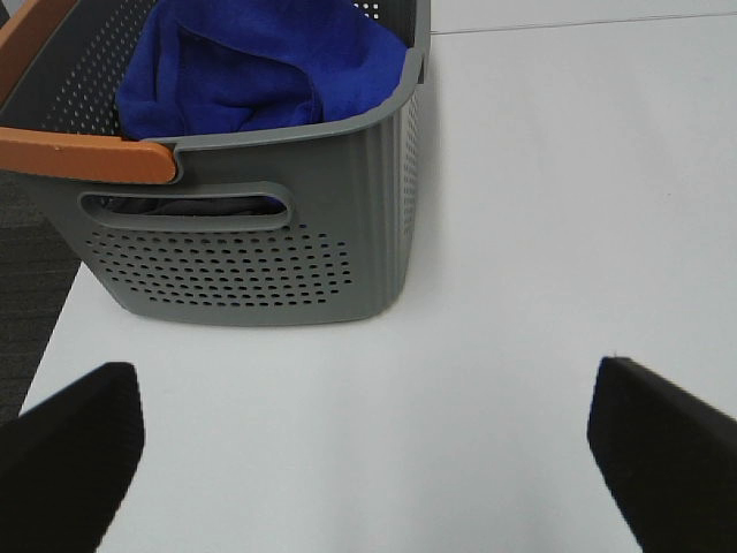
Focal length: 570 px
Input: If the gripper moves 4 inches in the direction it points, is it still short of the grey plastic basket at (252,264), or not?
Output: yes
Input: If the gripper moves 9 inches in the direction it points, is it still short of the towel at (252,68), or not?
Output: yes
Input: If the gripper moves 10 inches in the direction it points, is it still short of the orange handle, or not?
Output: no
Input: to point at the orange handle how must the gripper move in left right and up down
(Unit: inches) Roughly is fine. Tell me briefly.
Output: I'd say 5 inches left and 1 inch up.
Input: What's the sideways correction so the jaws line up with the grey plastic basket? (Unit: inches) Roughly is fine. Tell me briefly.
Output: 3 inches left or so.
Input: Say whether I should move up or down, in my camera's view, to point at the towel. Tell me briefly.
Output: The answer is up.
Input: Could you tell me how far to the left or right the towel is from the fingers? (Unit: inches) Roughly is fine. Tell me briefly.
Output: I'd say 3 inches left.
